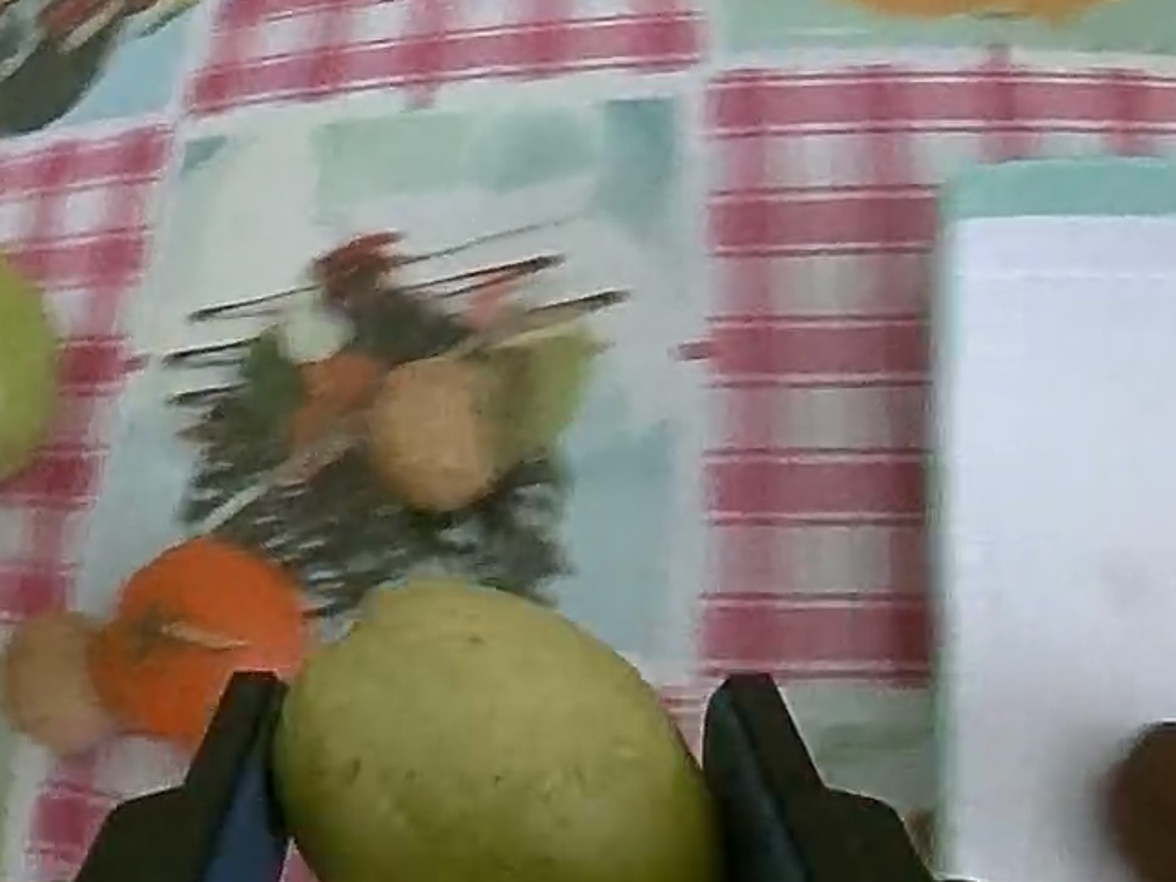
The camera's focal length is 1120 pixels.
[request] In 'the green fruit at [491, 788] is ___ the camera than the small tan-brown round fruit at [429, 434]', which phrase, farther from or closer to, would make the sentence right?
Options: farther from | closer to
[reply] closer to
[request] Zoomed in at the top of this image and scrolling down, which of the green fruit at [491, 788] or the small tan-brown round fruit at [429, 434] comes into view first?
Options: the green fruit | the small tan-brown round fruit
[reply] the small tan-brown round fruit
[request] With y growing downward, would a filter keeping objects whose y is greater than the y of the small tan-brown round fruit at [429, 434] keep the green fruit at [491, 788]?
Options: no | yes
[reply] yes
